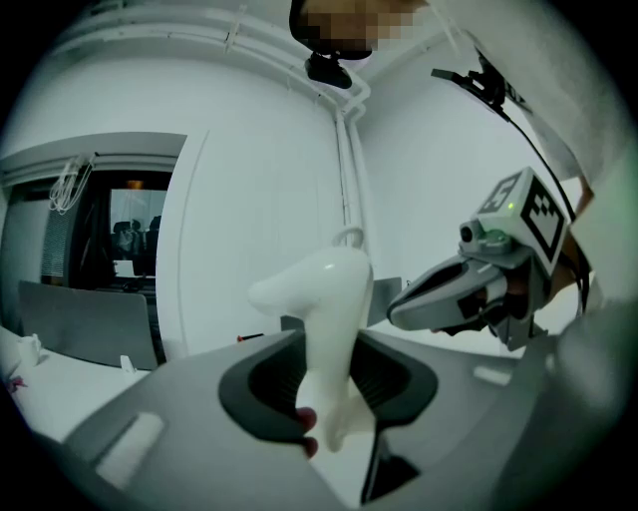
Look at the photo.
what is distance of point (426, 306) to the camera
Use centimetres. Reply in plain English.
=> Depth: 9.4 cm.
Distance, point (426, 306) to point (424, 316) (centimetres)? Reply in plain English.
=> It's about 0.8 cm.
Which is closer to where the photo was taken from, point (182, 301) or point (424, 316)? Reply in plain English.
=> Closer: point (424, 316)
